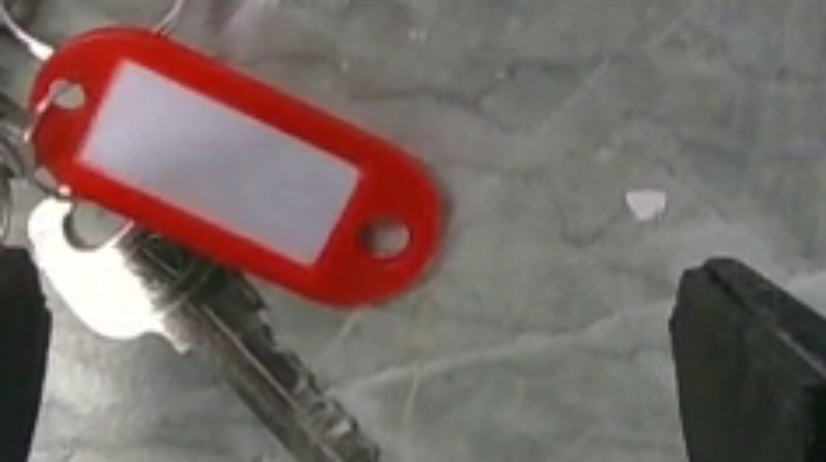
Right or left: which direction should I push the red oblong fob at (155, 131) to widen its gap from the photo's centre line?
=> left
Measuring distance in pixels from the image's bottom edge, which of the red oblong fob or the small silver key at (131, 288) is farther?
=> the red oblong fob
